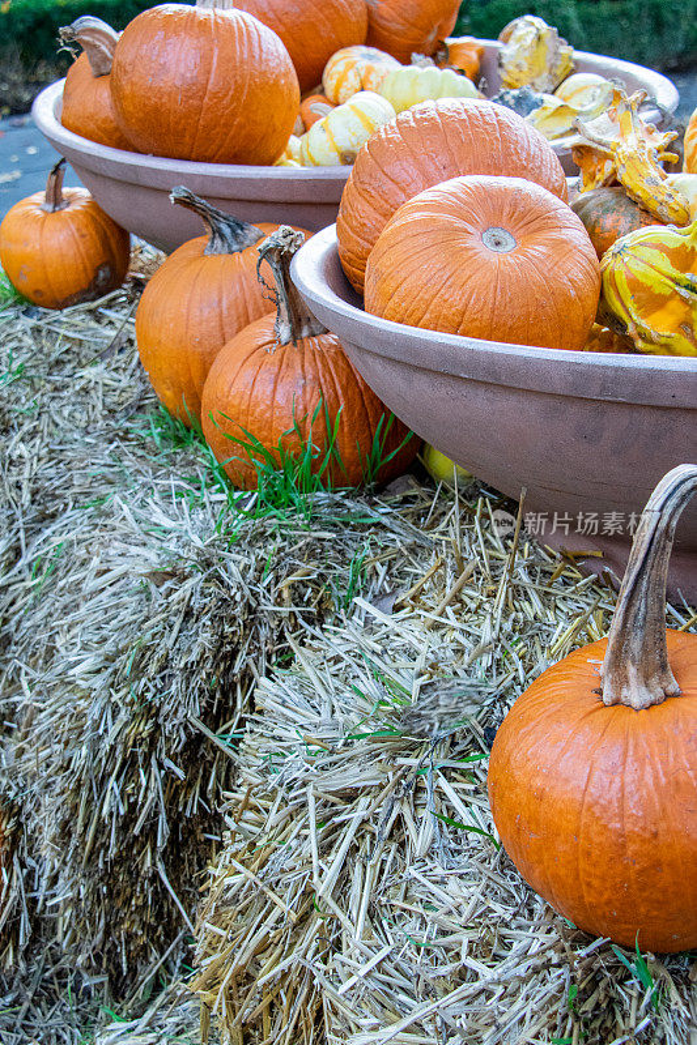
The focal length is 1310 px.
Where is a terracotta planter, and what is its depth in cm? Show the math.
Location: (256, 187)
Opposite edges: (94, 192), (675, 103)
Size in pixels = √((675 − 94)² + (192 − 103)²) = 588 px
Real size ≈ 68.7 cm
Distance = focal length × real size / size in pixels = 1310 × 68.7 / 588 = 153.1 cm
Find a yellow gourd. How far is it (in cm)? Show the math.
Location: (424, 85)
Opposite edges: (378, 88), (474, 85)
Size in pixels = √((474 − 378)² + (88 − 85)²) = 96 px
Real size ≈ 11.6 cm
Distance = focal length × real size / size in pixels = 1310 × 11.6 / 96 = 158.3 cm
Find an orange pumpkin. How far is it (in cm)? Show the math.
Location: (296, 392)
Opposite edges: (259, 248), (353, 483)
Size in pixels = √((353 − 259)² + (483 − 248)²) = 253 px
Real size ≈ 25.9 cm
Distance = focal length × real size / size in pixels = 1310 × 25.9 / 253 = 134.1 cm
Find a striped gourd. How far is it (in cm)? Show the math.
Location: (344, 131)
Opposite edges: (301, 163), (386, 99)
Size in pixels = √((386 − 301)² + (163 − 99)²) = 106 px
Real size ≈ 12.5 cm
Distance = focal length × real size / size in pixels = 1310 × 12.5 / 106 = 154.5 cm
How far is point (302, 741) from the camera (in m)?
1.127
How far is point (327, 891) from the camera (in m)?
1.037
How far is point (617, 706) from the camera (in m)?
0.955
